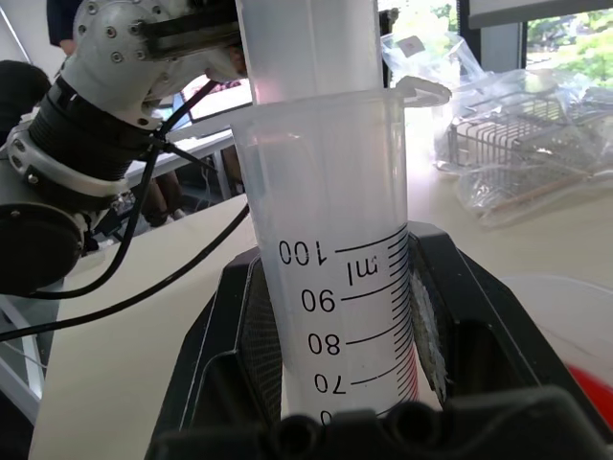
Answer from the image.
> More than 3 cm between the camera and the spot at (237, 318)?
yes
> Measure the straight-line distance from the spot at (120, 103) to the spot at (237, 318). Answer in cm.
18.3
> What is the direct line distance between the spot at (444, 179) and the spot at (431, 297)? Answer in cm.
53.2
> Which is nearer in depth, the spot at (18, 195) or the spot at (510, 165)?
spot at (18, 195)
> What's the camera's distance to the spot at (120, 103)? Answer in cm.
20.3
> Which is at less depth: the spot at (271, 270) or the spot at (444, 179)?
spot at (271, 270)
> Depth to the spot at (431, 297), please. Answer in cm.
6.9
